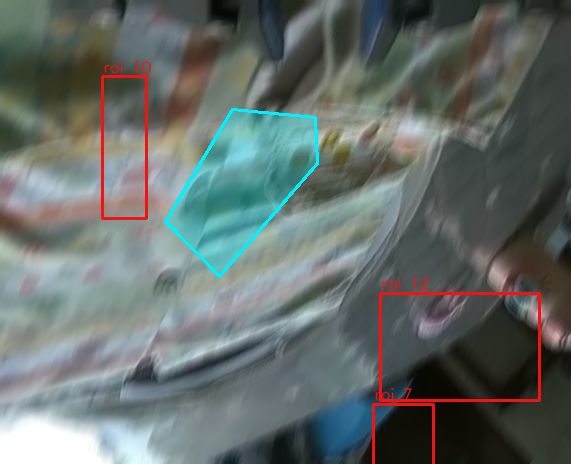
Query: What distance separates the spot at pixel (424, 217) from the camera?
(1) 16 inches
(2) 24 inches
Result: (1) 16 inches
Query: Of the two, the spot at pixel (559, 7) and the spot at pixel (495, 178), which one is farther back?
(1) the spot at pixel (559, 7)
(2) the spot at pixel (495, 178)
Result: (2) the spot at pixel (495, 178)
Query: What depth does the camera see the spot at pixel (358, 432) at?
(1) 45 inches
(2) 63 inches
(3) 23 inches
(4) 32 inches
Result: (2) 63 inches
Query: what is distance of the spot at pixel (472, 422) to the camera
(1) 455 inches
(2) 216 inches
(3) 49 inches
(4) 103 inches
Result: (4) 103 inches
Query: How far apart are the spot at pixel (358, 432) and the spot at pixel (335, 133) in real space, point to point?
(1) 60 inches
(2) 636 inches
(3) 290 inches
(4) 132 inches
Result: (1) 60 inches
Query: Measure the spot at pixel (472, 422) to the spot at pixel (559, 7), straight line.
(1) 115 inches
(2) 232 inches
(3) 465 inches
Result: (1) 115 inches
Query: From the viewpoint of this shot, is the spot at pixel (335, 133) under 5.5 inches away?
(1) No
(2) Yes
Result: (1) No
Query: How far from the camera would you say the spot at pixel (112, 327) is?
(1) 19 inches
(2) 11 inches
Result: (2) 11 inches
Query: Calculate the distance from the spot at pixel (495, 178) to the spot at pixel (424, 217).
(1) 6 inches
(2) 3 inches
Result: (2) 3 inches
